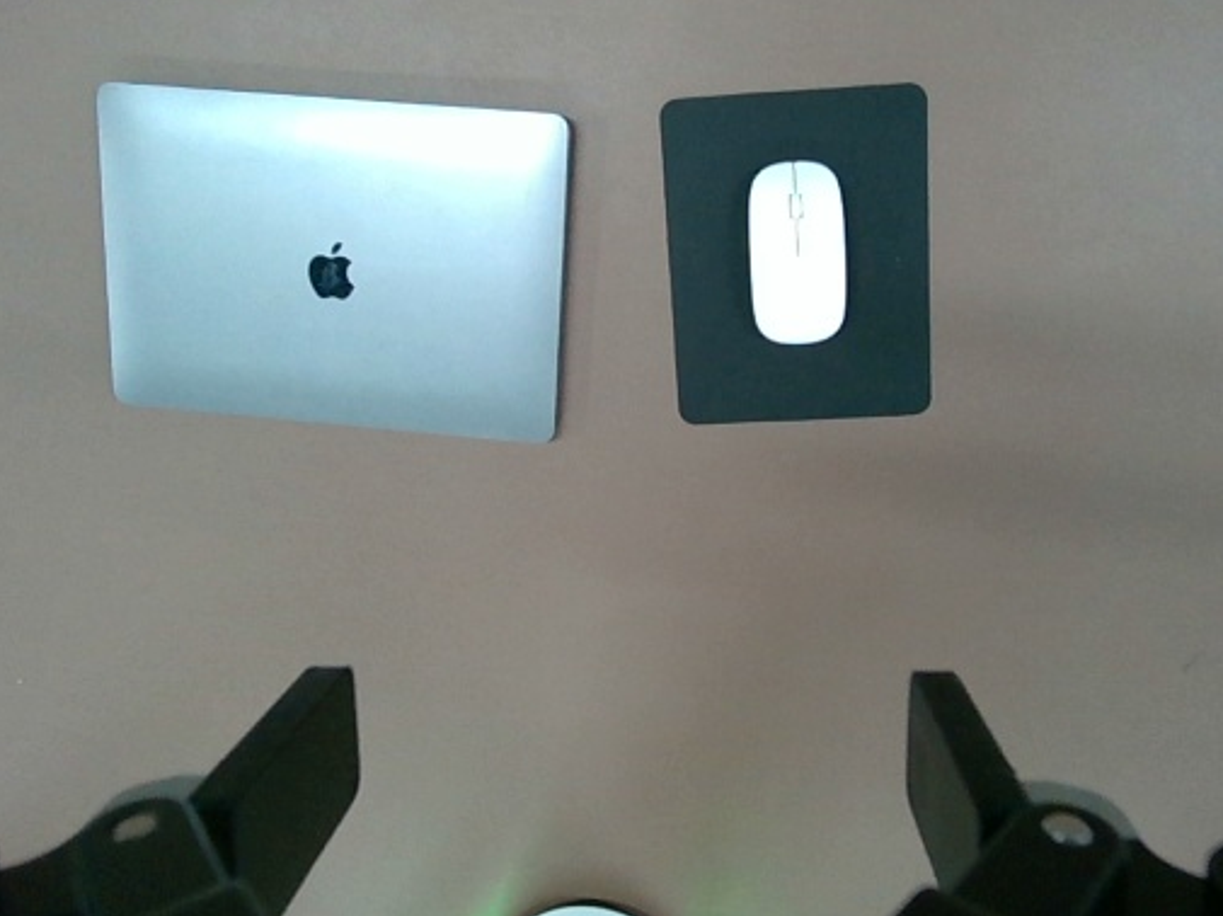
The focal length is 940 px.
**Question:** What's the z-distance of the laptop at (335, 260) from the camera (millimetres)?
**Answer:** Somewhere near 610 mm.

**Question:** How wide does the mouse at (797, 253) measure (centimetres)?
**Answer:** Just about 5.8 cm.

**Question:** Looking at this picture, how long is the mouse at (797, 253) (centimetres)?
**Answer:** Estimated 11.1 cm.

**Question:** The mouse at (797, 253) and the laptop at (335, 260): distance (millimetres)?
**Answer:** They're about 299 mm apart.

